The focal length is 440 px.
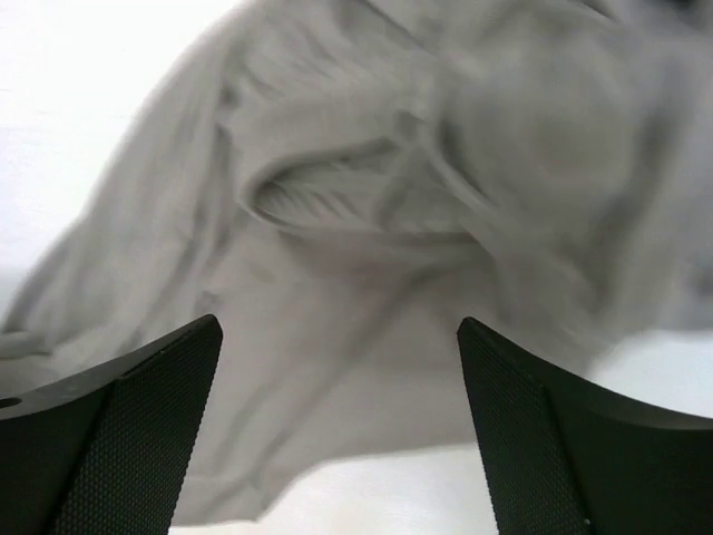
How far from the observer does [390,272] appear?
0.25 m

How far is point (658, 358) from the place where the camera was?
24.0 centimetres

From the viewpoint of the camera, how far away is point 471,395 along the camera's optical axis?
13.3cm

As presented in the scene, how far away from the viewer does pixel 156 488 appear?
0.10 meters

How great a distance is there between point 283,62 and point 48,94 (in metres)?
0.14

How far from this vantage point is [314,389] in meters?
0.30

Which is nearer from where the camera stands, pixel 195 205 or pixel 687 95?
pixel 687 95

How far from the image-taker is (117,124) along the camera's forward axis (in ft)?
0.79

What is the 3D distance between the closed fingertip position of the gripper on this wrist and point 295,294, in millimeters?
123

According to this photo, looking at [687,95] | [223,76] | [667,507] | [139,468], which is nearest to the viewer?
[667,507]

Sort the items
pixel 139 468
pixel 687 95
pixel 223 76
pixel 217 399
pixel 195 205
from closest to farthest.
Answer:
pixel 139 468
pixel 687 95
pixel 223 76
pixel 195 205
pixel 217 399

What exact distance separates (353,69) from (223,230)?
117 mm

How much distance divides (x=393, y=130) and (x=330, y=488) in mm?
270

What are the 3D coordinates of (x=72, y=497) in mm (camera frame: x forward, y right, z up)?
(72, -48, -37)

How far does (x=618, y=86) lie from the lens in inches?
7.47

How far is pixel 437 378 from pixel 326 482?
13.6cm

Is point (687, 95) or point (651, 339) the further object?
point (651, 339)

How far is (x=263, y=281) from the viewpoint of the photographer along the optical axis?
0.27 metres

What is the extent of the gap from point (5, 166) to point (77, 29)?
105mm

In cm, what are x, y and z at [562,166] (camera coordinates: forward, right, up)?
(20.8, 9.9, 5.2)

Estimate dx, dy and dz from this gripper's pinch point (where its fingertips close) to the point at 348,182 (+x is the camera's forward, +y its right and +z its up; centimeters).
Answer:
(8.2, 0.2, 6.5)

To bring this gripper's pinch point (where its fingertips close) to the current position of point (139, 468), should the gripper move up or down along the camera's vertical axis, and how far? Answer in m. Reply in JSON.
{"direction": "down", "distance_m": 0.026}

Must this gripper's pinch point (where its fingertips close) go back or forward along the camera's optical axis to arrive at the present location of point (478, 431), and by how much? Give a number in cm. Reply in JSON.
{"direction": "back", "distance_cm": 2.2}

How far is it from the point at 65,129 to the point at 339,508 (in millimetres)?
327

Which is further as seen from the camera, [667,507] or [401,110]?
[401,110]

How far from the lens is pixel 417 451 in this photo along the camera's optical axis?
0.997ft

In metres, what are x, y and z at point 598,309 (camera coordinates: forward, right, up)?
(0.235, 0.131, -0.019)
